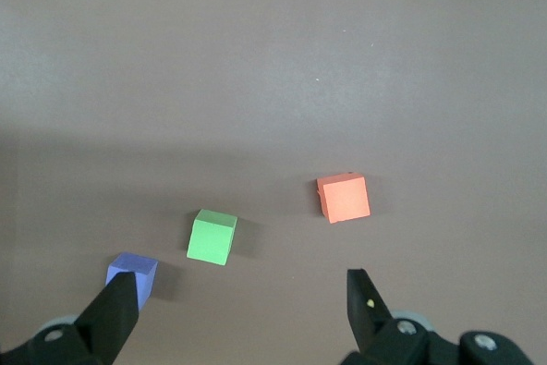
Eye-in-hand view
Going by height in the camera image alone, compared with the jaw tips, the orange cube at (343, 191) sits higher.
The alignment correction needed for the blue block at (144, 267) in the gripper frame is 17.5 cm left and 17.5 cm down.
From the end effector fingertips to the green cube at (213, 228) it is 37.3 cm.
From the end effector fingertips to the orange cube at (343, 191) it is 37.6 cm.
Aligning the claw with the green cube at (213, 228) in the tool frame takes 6.3 cm left and 10.5 cm down.
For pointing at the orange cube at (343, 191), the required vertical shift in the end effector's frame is down.
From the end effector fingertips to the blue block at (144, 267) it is 44.7 cm.
